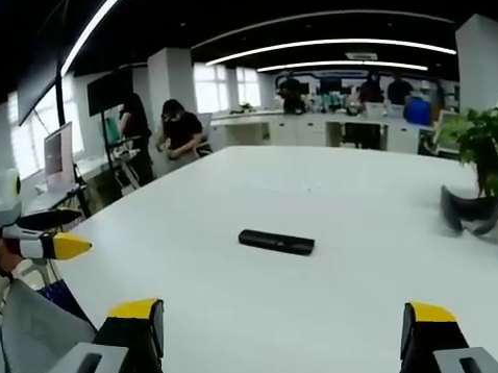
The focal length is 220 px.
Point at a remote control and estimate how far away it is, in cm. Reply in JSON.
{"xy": [277, 241], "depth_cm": 41.3}
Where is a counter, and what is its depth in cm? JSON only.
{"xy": [342, 274], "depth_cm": 33.3}
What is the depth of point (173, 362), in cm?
19.7
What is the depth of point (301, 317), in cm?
26.7
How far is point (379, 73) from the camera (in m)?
3.201
